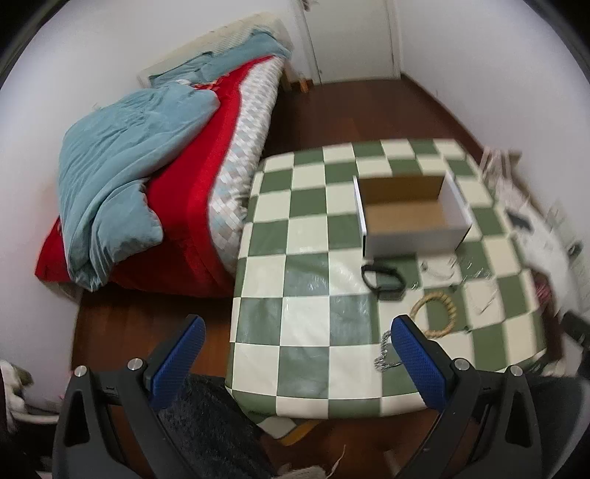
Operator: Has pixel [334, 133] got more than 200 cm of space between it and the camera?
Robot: nope
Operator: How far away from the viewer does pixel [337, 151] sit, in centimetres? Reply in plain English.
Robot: The camera sees pixel [337, 151] at a depth of 50.8 cm.
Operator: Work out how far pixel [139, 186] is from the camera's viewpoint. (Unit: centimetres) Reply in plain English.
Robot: The distance from the camera to pixel [139, 186] is 45.8 cm.
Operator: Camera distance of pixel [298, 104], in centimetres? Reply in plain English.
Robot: Looking through the camera, pixel [298, 104] is about 162.0 cm away.
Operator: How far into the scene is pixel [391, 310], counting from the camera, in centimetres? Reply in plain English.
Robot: Looking through the camera, pixel [391, 310] is about 30.4 cm away.
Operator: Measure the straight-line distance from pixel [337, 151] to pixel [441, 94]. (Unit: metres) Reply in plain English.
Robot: Measured in 3D, the distance from pixel [337, 151] to pixel [441, 94] is 1.442 m.
